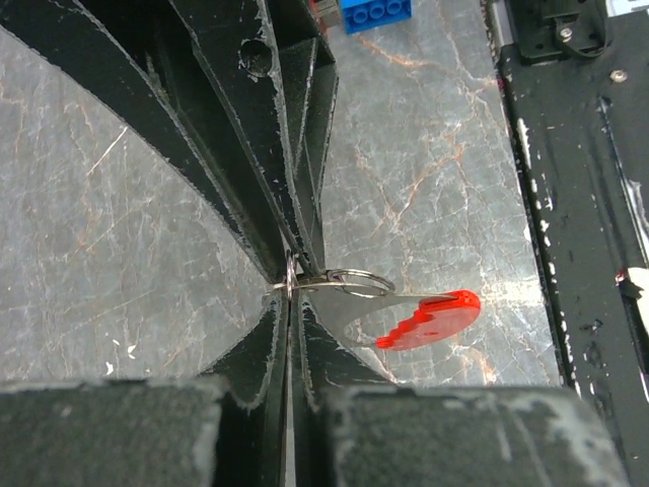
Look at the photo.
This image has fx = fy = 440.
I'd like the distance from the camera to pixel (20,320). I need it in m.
0.403 m
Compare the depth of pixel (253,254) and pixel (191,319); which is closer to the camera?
pixel (253,254)
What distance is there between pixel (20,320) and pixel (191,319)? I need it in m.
0.184 m
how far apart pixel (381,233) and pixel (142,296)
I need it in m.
0.219 m
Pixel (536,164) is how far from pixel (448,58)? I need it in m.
0.130 m
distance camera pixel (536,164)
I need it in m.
0.352 m
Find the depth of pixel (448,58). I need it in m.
0.405 m
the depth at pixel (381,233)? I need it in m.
0.359 m
